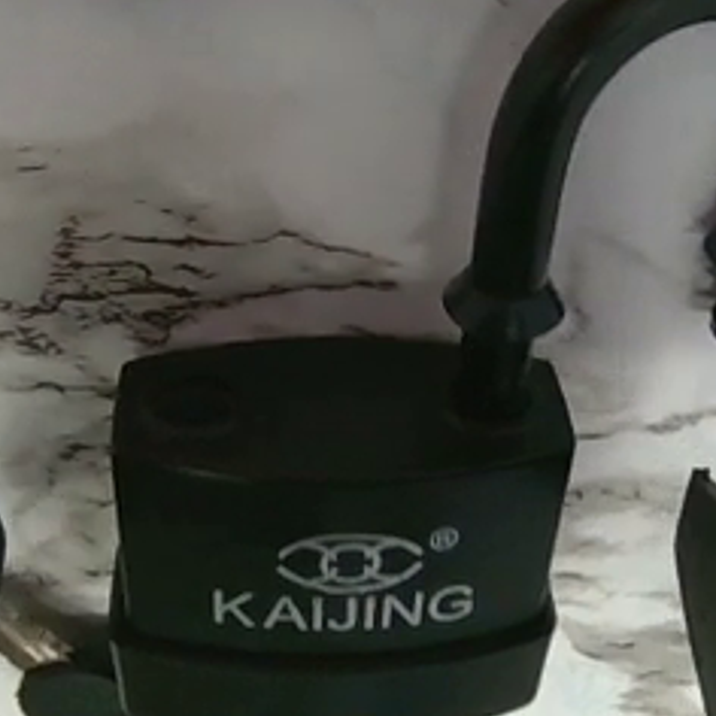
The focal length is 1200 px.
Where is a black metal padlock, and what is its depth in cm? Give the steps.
Location: (332, 584)
Opposite edges: (122, 549), (550, 549)
Size in pixels = 550 − 122 = 428 px
Physical size ≈ 5.1 cm
Depth = focal length × physical size / size in pixels = 1200 × 5.1 / 428 = 14.3 cm
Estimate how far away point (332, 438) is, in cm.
13.5
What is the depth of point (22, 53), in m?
0.118
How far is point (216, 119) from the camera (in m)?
0.126
